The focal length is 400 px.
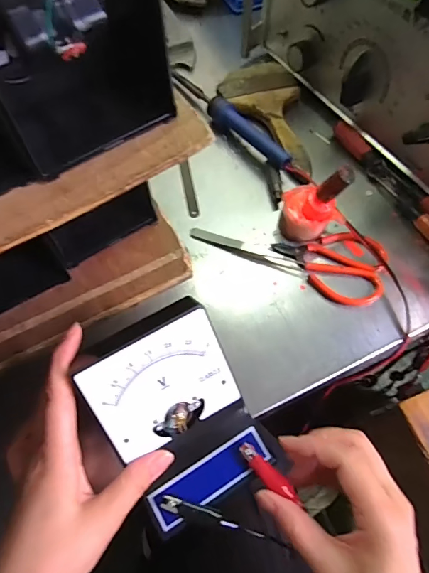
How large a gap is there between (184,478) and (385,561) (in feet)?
0.440

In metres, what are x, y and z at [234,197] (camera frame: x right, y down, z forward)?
(0.022, -0.097, 0.433)

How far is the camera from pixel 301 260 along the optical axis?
0.387 meters

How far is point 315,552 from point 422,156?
1.237 ft

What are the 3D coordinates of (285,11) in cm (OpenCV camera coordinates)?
(8.6, -33.1, 48.0)

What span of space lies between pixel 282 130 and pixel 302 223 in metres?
0.144

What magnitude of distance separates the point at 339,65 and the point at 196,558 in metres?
0.561

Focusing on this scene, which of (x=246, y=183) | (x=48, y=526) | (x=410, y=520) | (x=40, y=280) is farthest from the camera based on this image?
(x=246, y=183)

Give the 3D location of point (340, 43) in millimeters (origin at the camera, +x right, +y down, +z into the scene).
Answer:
(137, -263, 432)

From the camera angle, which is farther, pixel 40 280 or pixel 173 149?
pixel 40 280

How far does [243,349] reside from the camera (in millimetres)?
344

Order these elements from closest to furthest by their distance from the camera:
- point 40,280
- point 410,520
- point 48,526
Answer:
1. point 48,526
2. point 410,520
3. point 40,280

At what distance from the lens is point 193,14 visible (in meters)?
0.592

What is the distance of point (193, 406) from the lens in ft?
0.927

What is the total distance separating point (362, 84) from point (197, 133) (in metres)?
0.263

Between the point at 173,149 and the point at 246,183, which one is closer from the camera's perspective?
the point at 173,149

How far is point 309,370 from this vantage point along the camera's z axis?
33.9 centimetres

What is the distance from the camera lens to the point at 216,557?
16.88 inches

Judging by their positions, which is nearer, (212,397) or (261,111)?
(212,397)

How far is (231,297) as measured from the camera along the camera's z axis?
1.215ft

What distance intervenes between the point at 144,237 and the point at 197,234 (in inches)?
2.10

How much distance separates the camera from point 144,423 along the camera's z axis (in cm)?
27.1

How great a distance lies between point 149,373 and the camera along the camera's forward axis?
263 millimetres
